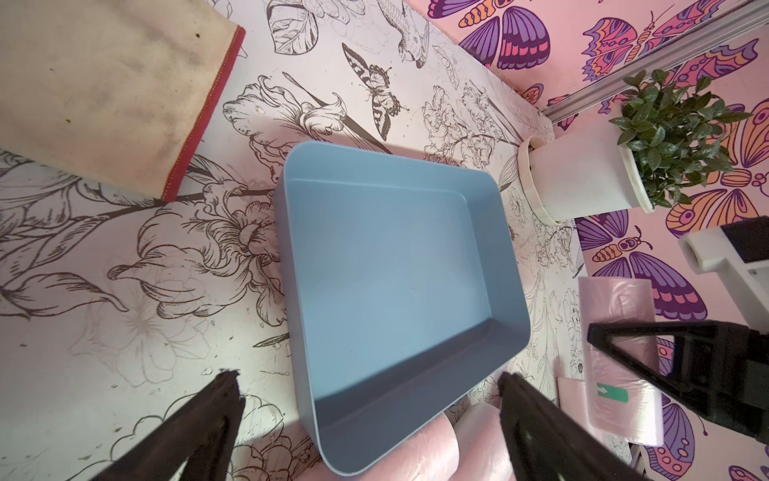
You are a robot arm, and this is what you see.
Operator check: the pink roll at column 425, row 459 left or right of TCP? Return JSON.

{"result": "right"}

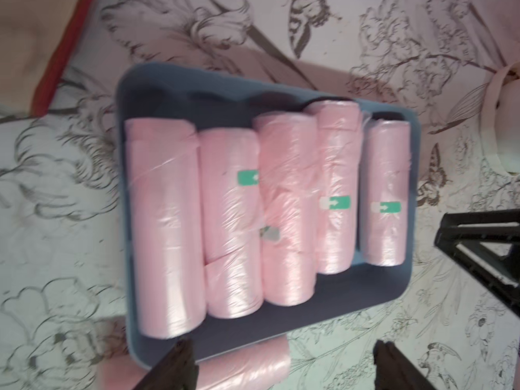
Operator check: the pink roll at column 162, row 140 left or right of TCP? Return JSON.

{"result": "left"}

